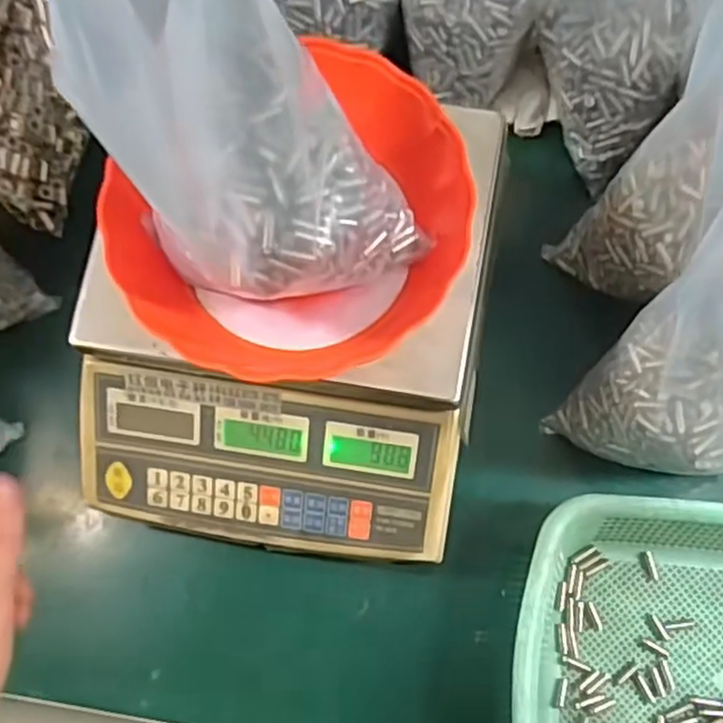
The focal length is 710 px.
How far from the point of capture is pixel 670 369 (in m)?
0.45

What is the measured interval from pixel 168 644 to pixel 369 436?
221 millimetres

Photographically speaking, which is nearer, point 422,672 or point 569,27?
point 422,672

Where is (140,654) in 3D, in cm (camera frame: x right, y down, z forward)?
(-16.2, 21.9, 50.8)

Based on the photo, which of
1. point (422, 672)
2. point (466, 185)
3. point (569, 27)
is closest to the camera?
point (466, 185)

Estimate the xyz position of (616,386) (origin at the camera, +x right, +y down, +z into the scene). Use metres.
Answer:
(0.170, 0.019, 0.458)

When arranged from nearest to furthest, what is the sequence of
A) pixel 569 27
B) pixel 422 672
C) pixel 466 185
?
pixel 466 185
pixel 422 672
pixel 569 27

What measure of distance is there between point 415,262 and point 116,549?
31.1 cm

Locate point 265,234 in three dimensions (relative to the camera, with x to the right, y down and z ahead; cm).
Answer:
(-4.6, -6.0, 38.4)

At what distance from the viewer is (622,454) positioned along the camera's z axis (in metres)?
0.49

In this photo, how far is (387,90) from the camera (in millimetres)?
463

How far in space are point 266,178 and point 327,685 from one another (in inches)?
13.40

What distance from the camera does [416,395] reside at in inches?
17.67

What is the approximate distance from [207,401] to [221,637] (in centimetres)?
17.8

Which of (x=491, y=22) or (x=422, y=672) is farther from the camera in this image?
(x=491, y=22)

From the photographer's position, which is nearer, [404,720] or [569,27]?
[404,720]

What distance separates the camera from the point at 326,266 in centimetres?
40.0

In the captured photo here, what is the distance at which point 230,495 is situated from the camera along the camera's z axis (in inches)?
19.20

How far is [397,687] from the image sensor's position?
1.581 ft

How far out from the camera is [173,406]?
485mm

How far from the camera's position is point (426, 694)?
0.48 meters

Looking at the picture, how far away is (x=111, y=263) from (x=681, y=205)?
36.0cm

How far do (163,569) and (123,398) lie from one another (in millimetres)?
136
